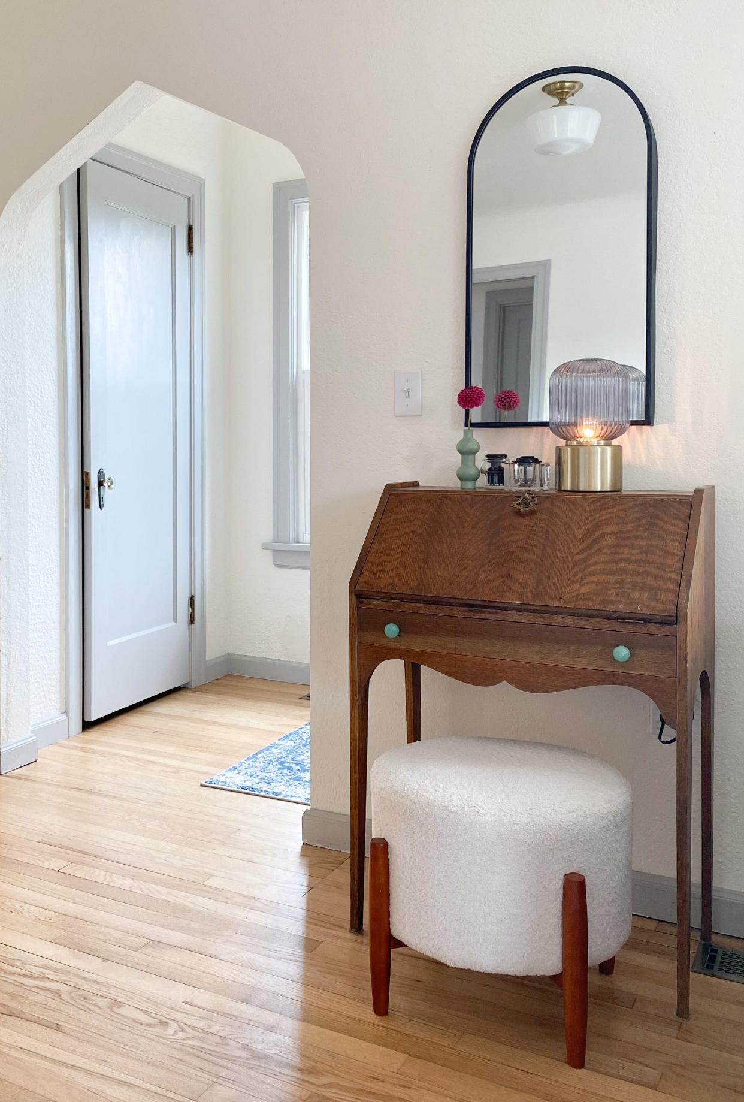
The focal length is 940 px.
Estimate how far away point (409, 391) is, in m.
2.516
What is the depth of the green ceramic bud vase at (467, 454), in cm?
230.1
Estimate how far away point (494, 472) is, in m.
2.314
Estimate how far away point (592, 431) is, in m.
2.148
